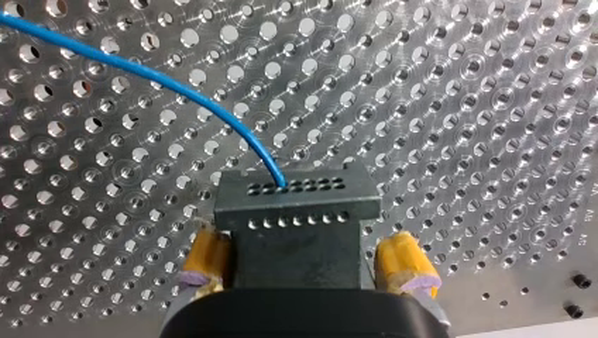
Query: what is distance of point (141, 113) to the camera
Result: 0.231 m
Query: So how far away from us is point (233, 223) in this picture?
Result: 0.111 m
Query: what is distance between point (120, 38) and point (178, 230)
Result: 0.115 m
